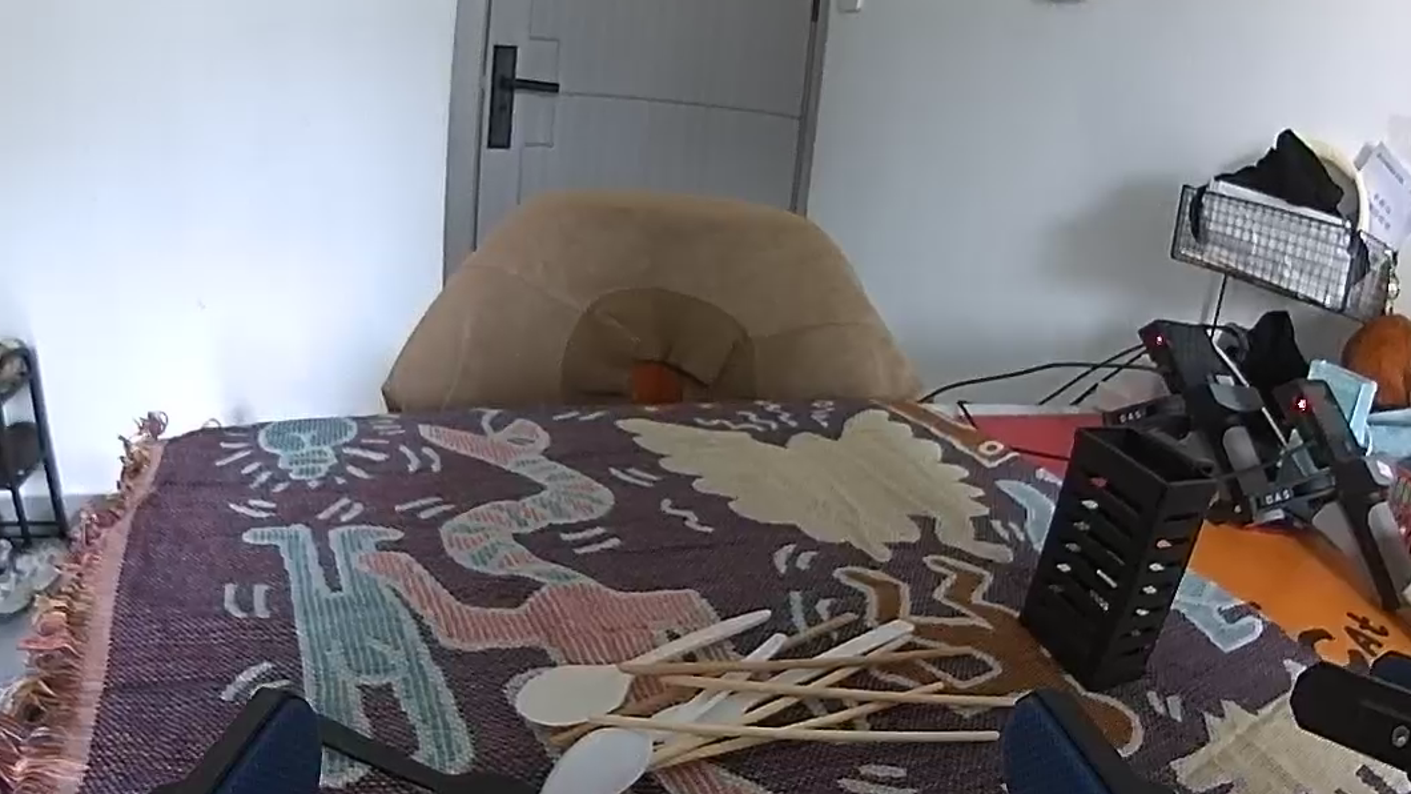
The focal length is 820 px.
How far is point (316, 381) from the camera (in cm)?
177.9
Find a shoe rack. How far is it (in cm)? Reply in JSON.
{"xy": [11, 384], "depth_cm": 136.0}
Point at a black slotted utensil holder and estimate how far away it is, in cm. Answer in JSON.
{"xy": [1134, 497], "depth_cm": 35.2}
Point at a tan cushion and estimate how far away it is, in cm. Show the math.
Pixel: (587, 288)
Endpoints: (433, 302), (863, 292)
Size in pixels = sqrt((863 - 433)^2 + (302 - 292)^2) = 430 px
Actual size ≈ 47.0 cm
Distance from the camera = focal length * actual size / size in pixels = 820 * 47.0 / 430 = 89.6 cm
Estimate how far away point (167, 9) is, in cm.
131.6
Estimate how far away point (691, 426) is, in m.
0.670
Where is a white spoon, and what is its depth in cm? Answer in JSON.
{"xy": [558, 696], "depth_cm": 34.1}
